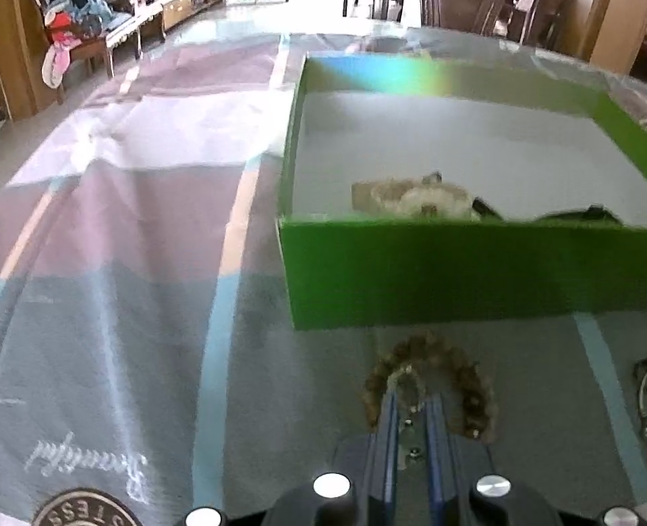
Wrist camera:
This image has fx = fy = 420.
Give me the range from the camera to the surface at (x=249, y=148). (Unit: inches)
13.3 in
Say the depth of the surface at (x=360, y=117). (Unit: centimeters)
33.6 cm
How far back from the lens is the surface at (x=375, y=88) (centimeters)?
31.9 cm
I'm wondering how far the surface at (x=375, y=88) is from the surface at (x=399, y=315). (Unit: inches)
8.0 in
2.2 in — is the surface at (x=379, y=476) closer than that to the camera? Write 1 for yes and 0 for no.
0
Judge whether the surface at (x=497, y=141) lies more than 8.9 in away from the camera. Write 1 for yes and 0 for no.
1
